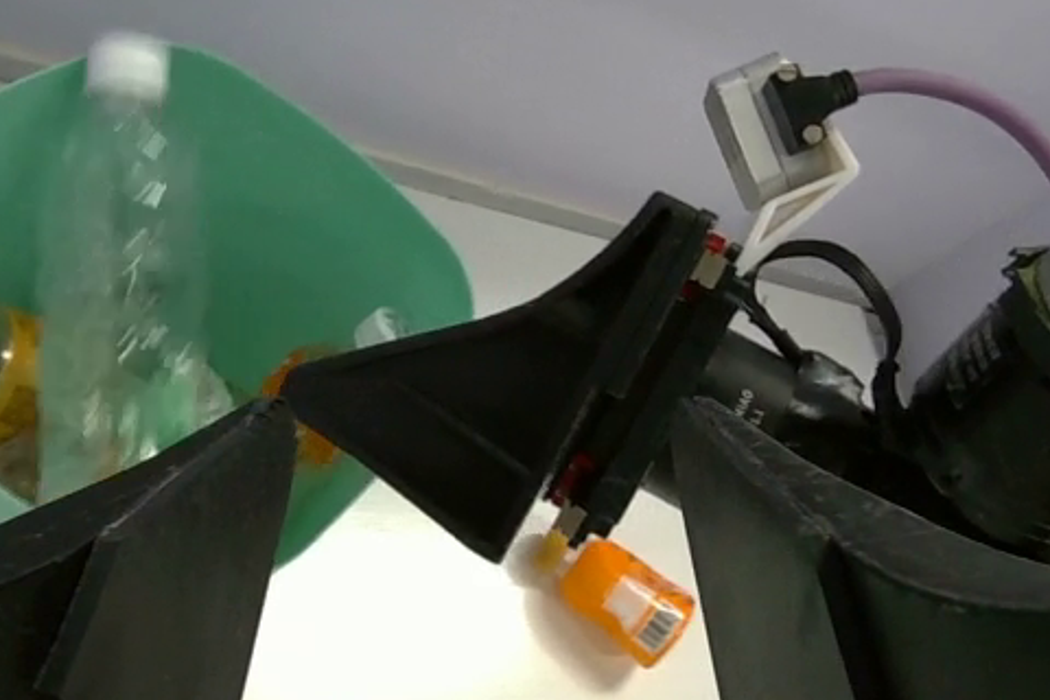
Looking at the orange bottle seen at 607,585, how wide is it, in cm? 5.3 cm.
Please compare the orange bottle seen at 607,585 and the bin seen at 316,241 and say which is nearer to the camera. The bin.
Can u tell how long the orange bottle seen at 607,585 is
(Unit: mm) 89 mm.
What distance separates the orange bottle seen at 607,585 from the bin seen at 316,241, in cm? 32.5 cm.
